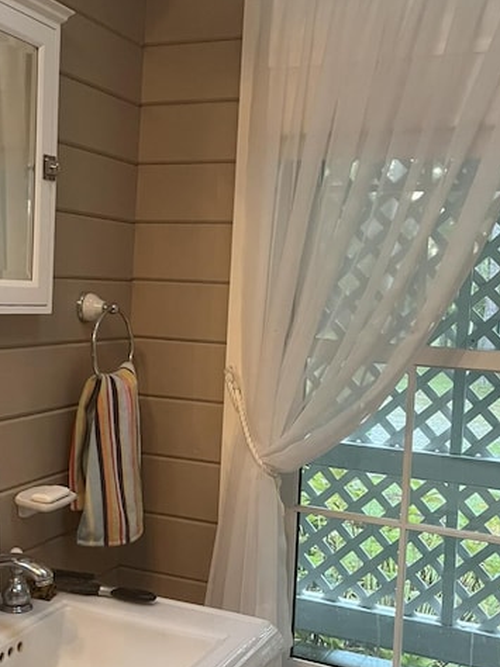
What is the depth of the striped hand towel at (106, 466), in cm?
175.9
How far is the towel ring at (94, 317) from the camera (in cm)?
181.7
